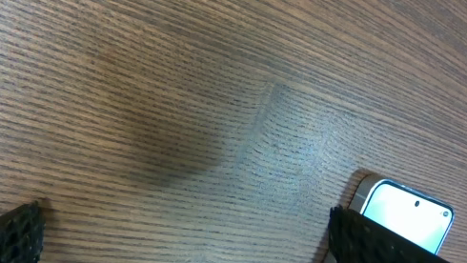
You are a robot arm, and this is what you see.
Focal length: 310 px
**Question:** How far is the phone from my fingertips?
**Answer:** 13.6 cm

